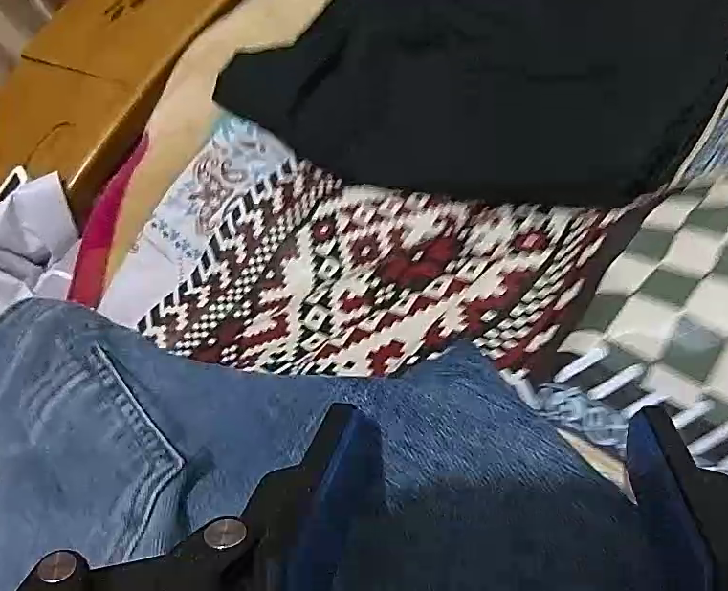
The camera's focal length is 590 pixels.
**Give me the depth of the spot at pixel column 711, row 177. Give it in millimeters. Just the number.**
176

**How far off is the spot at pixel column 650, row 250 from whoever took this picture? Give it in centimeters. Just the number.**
16.0

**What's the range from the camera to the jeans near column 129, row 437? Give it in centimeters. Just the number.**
18.2

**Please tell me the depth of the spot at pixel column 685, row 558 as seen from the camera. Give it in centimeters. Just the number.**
6.9

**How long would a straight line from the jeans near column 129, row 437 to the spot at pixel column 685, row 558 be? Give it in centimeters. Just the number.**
16.8

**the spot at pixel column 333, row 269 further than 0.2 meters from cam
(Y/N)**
Y

